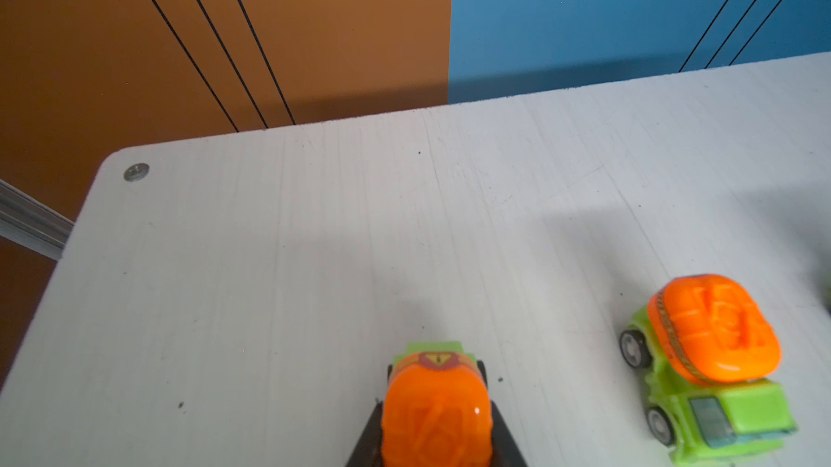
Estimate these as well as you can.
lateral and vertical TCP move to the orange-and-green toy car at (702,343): 3.0 in right, 0.9 in up.
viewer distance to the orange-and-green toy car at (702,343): 3.5 in.
